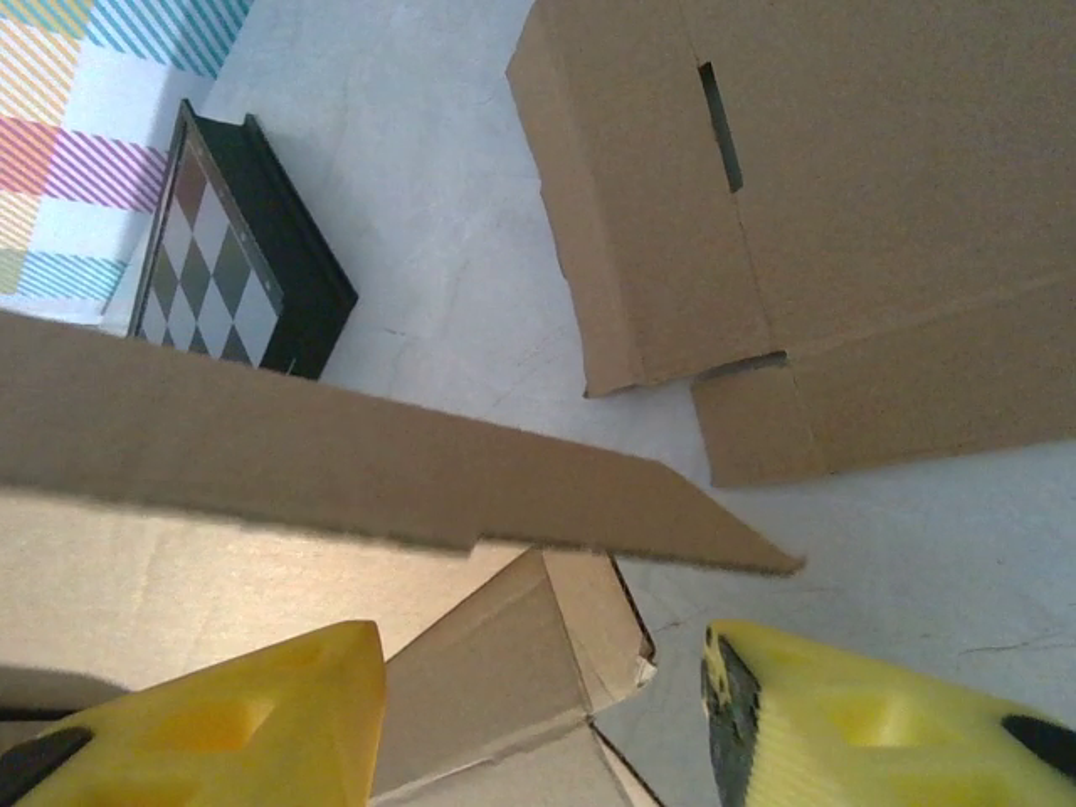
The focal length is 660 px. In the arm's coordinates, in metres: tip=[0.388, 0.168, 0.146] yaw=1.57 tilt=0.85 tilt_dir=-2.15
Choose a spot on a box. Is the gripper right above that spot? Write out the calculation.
Box: pixel (812, 209)
Where the gripper would land: (859, 513)
Error right in the image ≈ -0.008 m
Error up in the image ≈ 0.085 m
Image right, in the arm's axes = (cos(yaw), sin(yaw)) = (cos(1.57), sin(1.57)) = (0.001, 1.000)
Image up, in the arm's axes = (-sin(yaw), cos(yaw)) = (-1.000, 0.001)
Move = error right × image right + error up × image up = -0.008 × (0.001, 1.000) + 0.085 × (-1.000, 0.001) = (-0.085, -0.008) m
Goal = tip + move = (0.388, 0.168) + (-0.085, -0.008) = (0.303, 0.160) m
Length of the move = √((-0.085)² + (-0.008)²) = 0.085 m
Lined up (within 0.02 m)? 0.085 ≥ 0.02, so no
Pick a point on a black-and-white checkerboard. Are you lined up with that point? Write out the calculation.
Black-and-white checkerboard: pixel (214, 301)
Where the gripper would land: (859, 513)
Error right in the image ≈ -0.351 m
Error up in the image ≈ 0.089 m
Image right, in the arm's axes = (cos(yaw), sin(yaw)) = (cos(1.57), sin(1.57)) = (0.001, 1.000)
Image up, in the arm's axes = (-sin(yaw), cos(yaw)) = (-1.000, 0.001)
Move = error right × image right + error up × image up = -0.351 × (0.001, 1.000) + 0.089 × (-1.000, 0.001) = (-0.089, -0.351) m
Goal = tip + move = (0.388, 0.168) + (-0.089, -0.351) = (0.299, -0.183) m
Length of the move = √((-0.089)² + (-0.351)²) = 0.362 m
Lined up (within 0.02 m)? 0.362 ≥ 0.02, so no
